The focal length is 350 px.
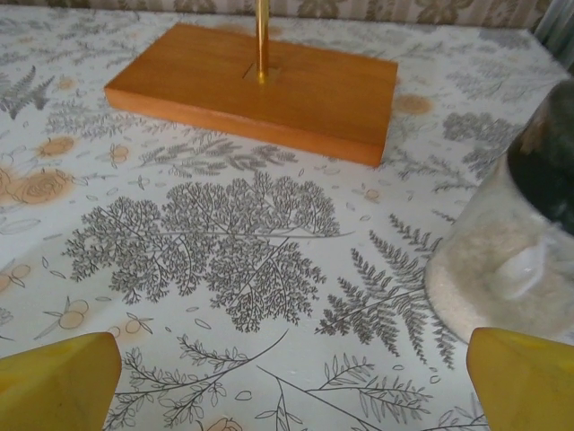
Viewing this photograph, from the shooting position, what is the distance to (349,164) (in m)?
0.25

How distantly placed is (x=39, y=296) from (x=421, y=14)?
459mm

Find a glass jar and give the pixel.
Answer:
[502, 268]

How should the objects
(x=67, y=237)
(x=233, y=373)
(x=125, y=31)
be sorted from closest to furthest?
(x=233, y=373), (x=67, y=237), (x=125, y=31)

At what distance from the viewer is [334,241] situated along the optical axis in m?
0.20

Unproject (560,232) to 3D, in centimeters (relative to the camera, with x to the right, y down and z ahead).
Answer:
(8.6, 0.5, 11.0)

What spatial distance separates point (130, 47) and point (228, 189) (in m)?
0.21

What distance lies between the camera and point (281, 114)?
0.832 ft

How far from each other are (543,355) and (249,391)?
117mm

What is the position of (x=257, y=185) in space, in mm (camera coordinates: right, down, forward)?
(-21, -19, 230)

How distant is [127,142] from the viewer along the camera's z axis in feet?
0.82

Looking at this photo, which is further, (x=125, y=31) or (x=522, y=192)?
(x=125, y=31)

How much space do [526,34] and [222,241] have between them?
430mm

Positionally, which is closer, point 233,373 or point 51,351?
point 51,351

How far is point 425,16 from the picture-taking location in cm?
41.0

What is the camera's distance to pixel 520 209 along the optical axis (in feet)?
0.40

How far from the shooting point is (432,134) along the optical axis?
27.3 cm

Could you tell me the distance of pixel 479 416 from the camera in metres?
0.15
